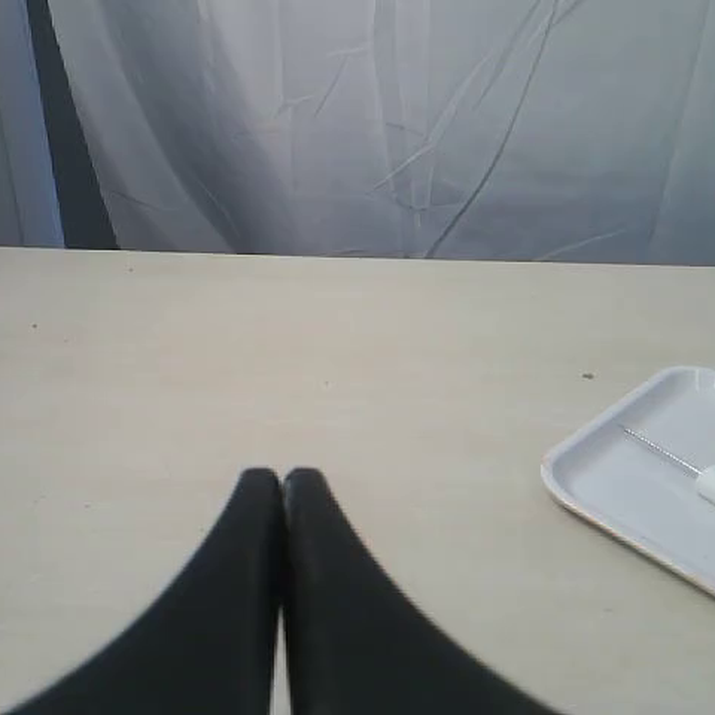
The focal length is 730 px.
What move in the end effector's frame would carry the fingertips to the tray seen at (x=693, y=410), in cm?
right: 26.1 / down: 14.3 / forward: 31.8
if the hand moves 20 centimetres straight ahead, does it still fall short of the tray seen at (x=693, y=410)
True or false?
True
